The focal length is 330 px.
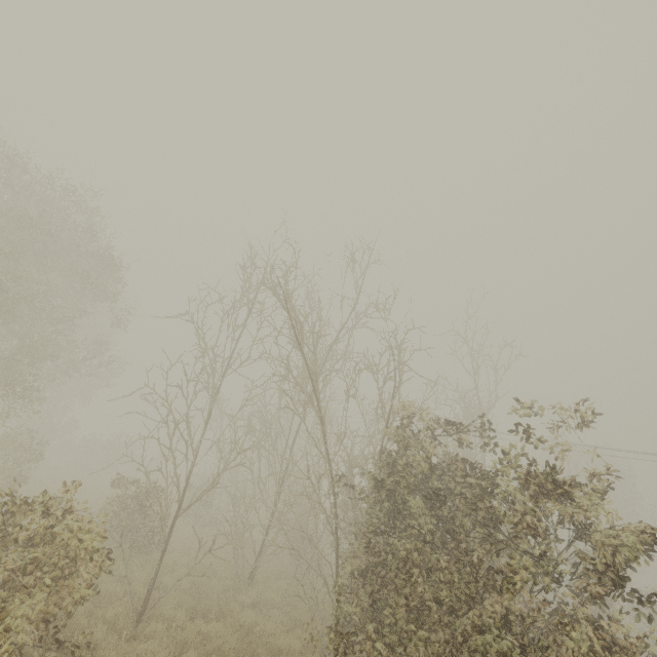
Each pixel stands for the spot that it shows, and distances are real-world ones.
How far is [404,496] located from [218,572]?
9865 mm

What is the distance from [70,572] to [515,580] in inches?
293

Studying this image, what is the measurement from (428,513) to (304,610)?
21.1 feet

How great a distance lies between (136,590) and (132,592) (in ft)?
0.28

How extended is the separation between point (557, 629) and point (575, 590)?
5.41 feet

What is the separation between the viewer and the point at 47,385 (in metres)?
15.0

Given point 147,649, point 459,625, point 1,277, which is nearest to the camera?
point 459,625

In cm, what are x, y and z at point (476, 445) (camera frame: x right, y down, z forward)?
(726, 570, 1608)

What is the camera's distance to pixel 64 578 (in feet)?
18.9

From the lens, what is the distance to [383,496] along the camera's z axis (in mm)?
7281

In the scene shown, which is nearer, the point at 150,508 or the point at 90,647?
the point at 90,647

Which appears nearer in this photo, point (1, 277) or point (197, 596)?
point (197, 596)

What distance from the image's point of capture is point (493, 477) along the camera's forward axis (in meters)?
6.30

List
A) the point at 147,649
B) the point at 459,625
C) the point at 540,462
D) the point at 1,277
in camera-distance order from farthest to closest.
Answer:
1. the point at 540,462
2. the point at 1,277
3. the point at 147,649
4. the point at 459,625

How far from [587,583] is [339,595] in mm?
4220

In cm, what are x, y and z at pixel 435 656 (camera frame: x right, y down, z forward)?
(176, 539, 539)

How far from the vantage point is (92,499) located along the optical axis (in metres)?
20.2

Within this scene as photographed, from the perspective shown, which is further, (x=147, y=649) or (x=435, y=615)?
(x=147, y=649)

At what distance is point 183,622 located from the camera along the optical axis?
8.35 meters

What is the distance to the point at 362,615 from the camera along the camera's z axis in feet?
24.8

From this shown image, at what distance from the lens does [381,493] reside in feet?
24.1

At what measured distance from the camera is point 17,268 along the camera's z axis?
45.4ft

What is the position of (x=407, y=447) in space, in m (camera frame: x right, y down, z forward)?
(1.79, 2.70, 7.48)
